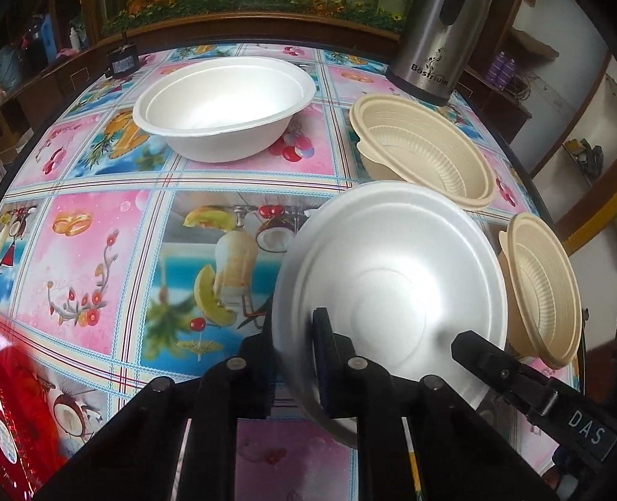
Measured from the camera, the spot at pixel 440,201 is 0.13 meters away.
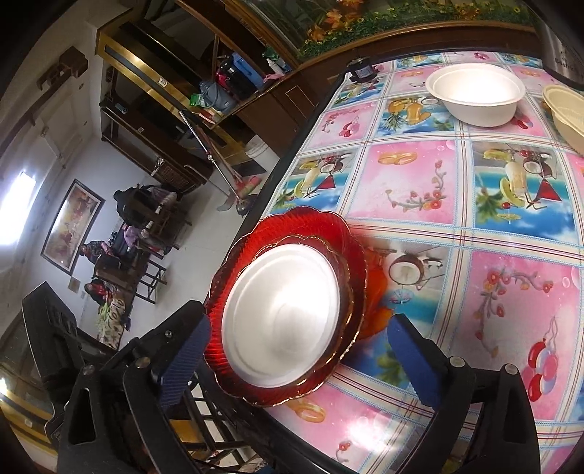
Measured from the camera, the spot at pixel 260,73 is 1.17 meters away.
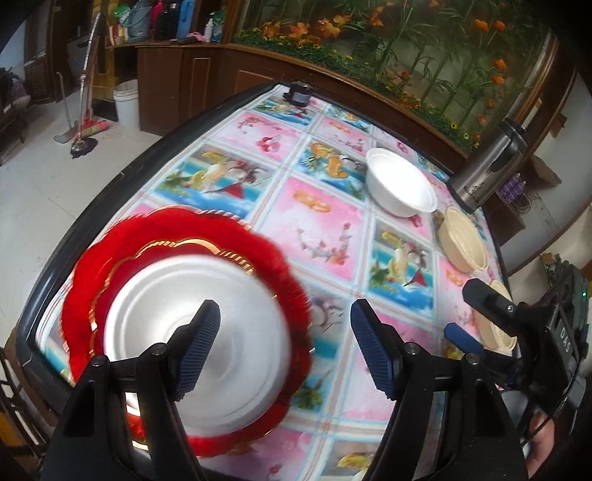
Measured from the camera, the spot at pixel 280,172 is 0.32 meters away.
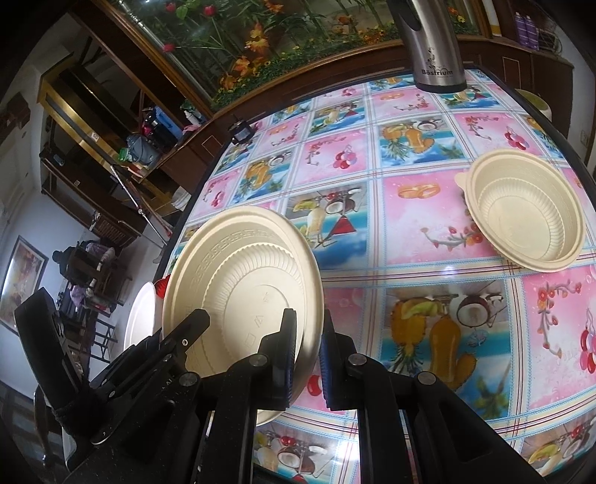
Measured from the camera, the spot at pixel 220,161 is 0.60 meters away.
